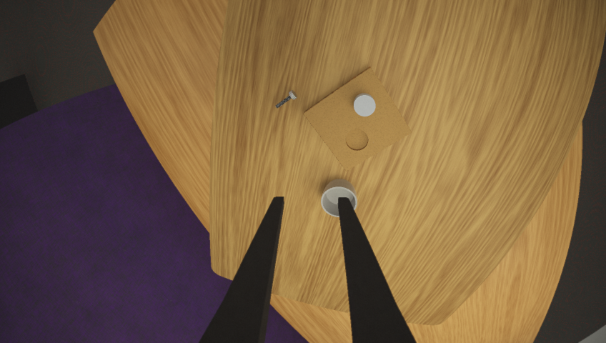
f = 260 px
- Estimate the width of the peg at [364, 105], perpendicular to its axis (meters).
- 0.020 metres
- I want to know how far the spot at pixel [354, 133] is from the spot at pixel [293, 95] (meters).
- 0.072 metres
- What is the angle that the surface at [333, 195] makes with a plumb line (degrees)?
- 90 deg
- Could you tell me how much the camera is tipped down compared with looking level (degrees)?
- 61 deg
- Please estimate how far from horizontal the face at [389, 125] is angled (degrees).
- 0 deg
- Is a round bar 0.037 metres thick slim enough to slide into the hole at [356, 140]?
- No
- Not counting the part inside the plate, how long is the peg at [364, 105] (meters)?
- 0.011 metres
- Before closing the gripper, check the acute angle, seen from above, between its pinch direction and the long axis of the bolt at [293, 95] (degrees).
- 36 deg
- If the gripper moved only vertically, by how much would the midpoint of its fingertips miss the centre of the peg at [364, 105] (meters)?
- 0.032 metres
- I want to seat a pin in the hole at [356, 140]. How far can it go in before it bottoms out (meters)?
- 0.004 metres
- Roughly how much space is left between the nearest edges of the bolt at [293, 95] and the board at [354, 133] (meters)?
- 0.016 metres
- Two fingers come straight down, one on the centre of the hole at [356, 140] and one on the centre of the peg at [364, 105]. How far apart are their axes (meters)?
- 0.038 metres
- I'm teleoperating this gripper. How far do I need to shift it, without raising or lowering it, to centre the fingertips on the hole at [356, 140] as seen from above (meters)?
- 0.032 metres
